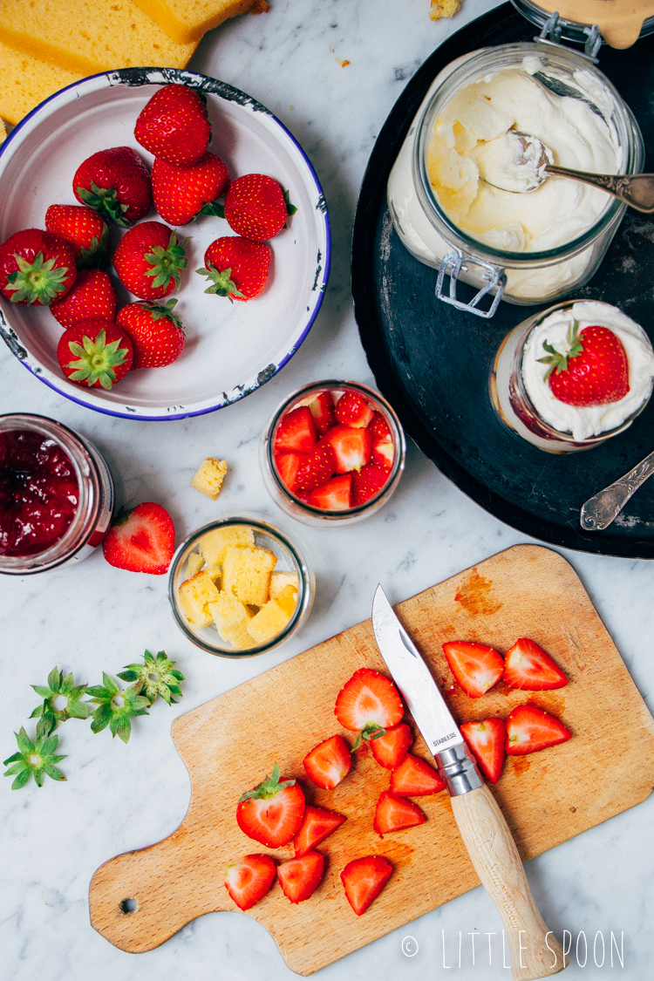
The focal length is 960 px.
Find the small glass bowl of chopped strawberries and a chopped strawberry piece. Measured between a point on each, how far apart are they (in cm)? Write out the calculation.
Small glass bowl of chopped strawberries: at (332, 453), depth ≈ 44.9 cm
Chopped strawberry piece: at (487, 745), depth ≈ 46.4 cm
Gap across the image ≈ 15.9 cm
Depth gap = 46.4 - 44.9 = 1.5 cm
Distance = √(gap across the image² + depth gap²) = √(15.9² + 1.5²) = 16.0 cm
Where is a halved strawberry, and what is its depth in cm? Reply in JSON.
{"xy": [272, 810], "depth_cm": 46.3}
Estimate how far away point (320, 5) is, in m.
0.470
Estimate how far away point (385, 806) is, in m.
0.464
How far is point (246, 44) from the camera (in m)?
0.473
